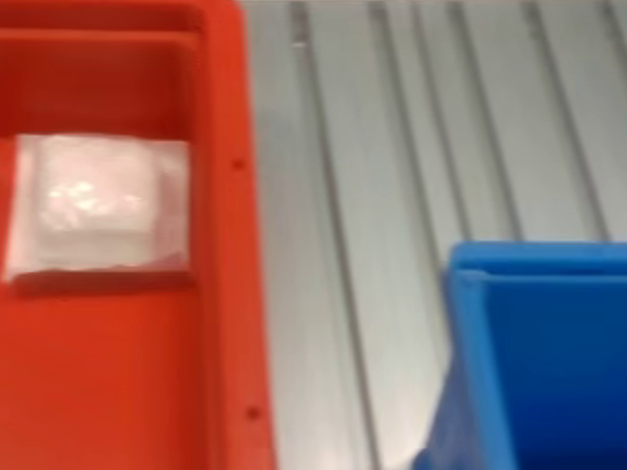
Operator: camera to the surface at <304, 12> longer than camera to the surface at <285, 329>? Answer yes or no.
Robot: yes
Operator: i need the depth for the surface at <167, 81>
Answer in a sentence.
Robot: The camera is separated from the surface at <167, 81> by 508 mm.
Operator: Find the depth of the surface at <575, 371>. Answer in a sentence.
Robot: The surface at <575, 371> sits 406 mm from the camera.
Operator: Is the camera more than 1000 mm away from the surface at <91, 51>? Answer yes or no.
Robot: no
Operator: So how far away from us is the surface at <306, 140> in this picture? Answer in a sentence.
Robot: From where the picture was taken, the surface at <306, 140> is about 550 mm away.
